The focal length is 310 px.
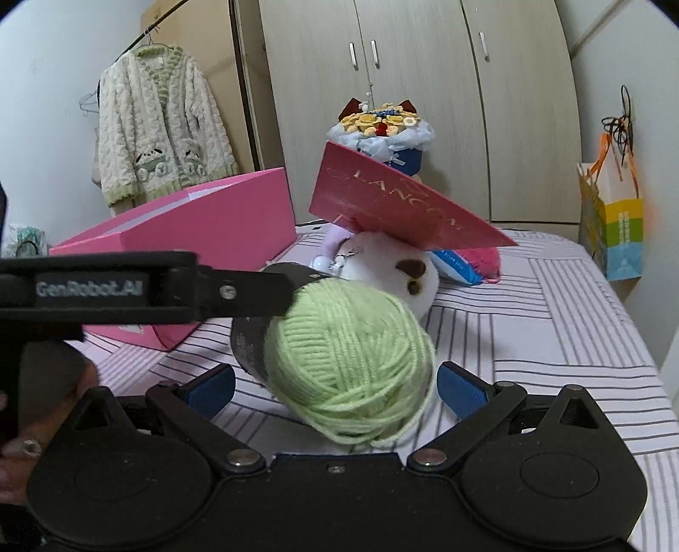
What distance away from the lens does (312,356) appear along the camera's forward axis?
0.13 m

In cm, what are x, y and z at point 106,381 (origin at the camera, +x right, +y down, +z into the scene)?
(-19.8, 7.4, 21.4)

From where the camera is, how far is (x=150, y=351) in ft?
0.83

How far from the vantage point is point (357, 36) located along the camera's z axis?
78.4 cm

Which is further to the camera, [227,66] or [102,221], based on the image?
[102,221]

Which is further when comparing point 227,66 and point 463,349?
point 227,66

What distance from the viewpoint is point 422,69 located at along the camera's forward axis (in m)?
0.79

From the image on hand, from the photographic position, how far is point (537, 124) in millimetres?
746

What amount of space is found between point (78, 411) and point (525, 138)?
1.12m

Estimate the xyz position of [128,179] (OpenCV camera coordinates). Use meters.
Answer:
(-0.686, -0.384, 0.836)

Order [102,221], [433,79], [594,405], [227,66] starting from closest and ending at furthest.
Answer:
1. [594,405]
2. [433,79]
3. [227,66]
4. [102,221]

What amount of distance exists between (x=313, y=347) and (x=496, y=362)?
131mm

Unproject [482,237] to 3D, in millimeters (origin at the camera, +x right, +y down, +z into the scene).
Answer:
(68, -27, 134)

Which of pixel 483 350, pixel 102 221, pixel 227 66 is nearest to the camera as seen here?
pixel 483 350

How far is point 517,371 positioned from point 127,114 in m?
1.23

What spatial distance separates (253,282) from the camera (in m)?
0.12

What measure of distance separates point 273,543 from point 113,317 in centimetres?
7.2

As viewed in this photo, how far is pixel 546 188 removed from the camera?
2.730 feet

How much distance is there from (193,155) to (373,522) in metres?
1.30

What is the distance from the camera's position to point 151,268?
8.0 centimetres

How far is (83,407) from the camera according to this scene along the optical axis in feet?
0.21

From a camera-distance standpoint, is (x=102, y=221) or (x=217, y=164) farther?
(x=102, y=221)

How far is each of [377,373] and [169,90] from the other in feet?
4.27
